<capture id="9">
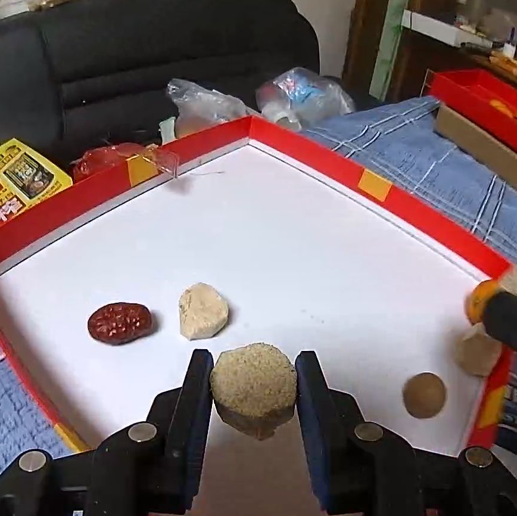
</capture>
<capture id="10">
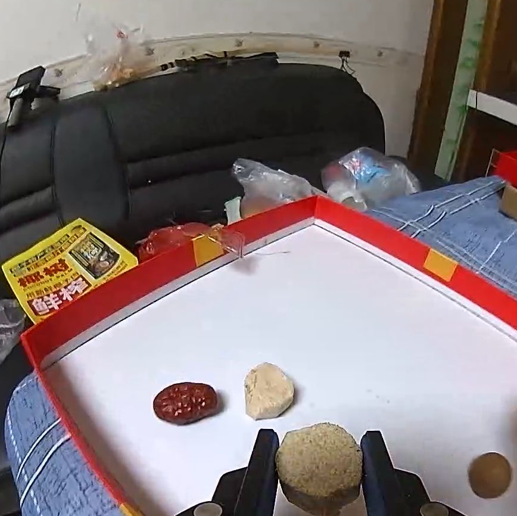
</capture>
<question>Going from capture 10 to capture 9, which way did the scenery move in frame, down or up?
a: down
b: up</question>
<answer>b</answer>
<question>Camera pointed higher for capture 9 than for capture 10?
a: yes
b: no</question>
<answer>b</answer>
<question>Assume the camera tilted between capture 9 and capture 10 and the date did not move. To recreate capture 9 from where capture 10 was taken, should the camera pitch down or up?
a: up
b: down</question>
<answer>b</answer>
